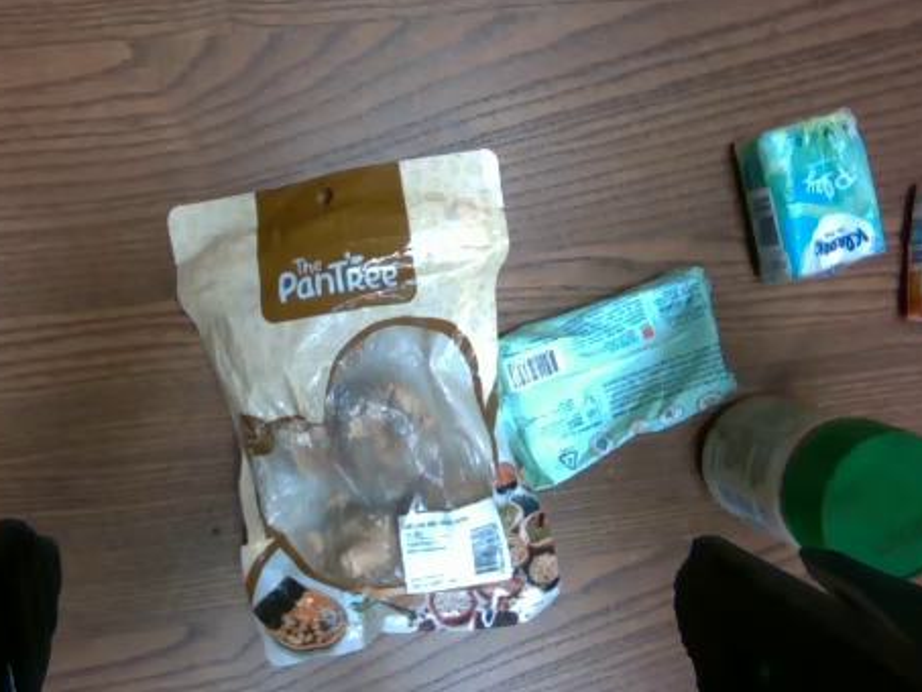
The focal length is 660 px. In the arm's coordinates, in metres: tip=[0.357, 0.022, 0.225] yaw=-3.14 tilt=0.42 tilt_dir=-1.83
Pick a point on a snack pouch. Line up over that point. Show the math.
Snack pouch: at (336, 267)
Going straight down, the gripper lands at: (312, 380)
Gap right in the image ≈ 0.010 m
Gap up in the image ≈ 0.049 m
Image right, in the arm's axes = (cos(yaw), sin(yaw)) = (cos(-3.14), sin(-3.14)) = (-1.000, -0.002)
Image up, in the arm's axes = (-sin(yaw), cos(yaw)) = (0.002, -1.000)
Move = gap right × image right + gap up × image up = 0.010 × (-1.000, -0.002) + 0.049 × (0.002, -1.000) = (-0.010, -0.049) m
Goal = tip + move = (0.357, 0.022) + (-0.010, -0.049) = (0.347, -0.027) m
Length of the move = √((-0.010)² + (-0.049)²) = 0.050 m
Lined up already (within 0.02 m)? 0.050 ≥ 0.02, so no
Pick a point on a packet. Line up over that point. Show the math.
Packet: at (613, 369)
Going straight down, the gripper lands at: (312, 380)
Gap right in the image ≈ 0.146 m
Gap up in the image ≈ 0.003 m
Image right, in the arm's axes = (cos(yaw), sin(yaw)) = (cos(-3.14), sin(-3.14)) = (-1.000, -0.002)
Image up, in the arm's axes = (-sin(yaw), cos(yaw)) = (0.002, -1.000)
Move = gap right × image right + gap up × image up = 0.146 × (-1.000, -0.002) + 0.003 × (0.002, -1.000) = (-0.146, -0.003) m
Goal = tip + move = (0.357, 0.022) + (-0.146, -0.003) = (0.211, 0.019) m
Length of the move = √((-0.146)² + (-0.003)²) = 0.146 m
Lined up already (within 0.02 m)? 0.146 ≥ 0.02, so no
